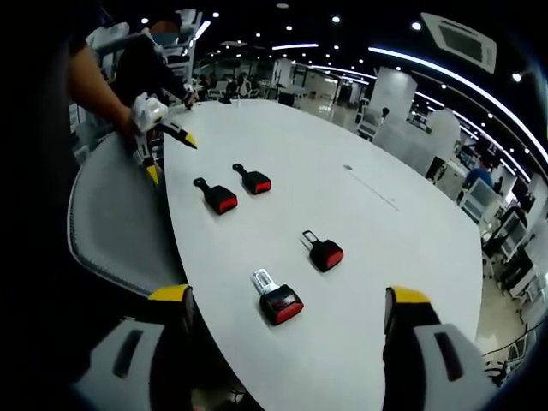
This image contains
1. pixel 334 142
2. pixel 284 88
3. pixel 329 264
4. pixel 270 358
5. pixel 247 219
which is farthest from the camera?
pixel 284 88

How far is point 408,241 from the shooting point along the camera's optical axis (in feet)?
1.306

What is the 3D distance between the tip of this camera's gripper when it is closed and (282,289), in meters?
0.122

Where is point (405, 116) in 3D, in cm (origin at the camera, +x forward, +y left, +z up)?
(367.7, -351.7, 261.1)

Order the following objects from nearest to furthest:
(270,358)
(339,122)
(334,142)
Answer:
(270,358)
(334,142)
(339,122)

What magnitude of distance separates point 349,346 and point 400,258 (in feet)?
0.822

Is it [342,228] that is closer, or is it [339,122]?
[342,228]

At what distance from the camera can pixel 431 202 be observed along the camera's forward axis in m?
0.619

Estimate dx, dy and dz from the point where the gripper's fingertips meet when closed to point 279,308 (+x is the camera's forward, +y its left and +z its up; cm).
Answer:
(9.1, 0.4, -7.0)

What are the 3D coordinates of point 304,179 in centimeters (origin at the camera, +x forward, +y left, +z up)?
(53.2, -7.3, 9.1)

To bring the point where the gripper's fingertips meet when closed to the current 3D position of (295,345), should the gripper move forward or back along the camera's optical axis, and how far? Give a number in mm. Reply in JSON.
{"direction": "forward", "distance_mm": 75}

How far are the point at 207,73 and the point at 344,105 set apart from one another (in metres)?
4.486

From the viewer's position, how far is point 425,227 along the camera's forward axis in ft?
1.524

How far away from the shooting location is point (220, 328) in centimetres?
20.3

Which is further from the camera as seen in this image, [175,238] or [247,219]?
[247,219]

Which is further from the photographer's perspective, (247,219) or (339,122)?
(339,122)

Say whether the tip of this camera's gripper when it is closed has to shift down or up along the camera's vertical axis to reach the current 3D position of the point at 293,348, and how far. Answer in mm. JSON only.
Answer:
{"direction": "down", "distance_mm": 130}

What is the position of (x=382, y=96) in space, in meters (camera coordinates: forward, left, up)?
(3.792, -2.909, 3.230)

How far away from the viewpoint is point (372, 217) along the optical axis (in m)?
0.450

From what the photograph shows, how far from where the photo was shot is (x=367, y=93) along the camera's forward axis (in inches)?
164.94

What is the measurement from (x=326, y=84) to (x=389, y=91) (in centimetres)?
212.1

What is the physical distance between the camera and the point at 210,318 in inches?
8.30

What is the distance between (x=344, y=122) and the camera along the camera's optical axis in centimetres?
438.6

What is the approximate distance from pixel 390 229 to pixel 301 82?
6352mm

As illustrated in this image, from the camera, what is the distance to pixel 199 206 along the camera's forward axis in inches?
14.74

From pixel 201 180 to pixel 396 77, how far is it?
5.722 m

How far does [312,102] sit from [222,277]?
6.143 metres
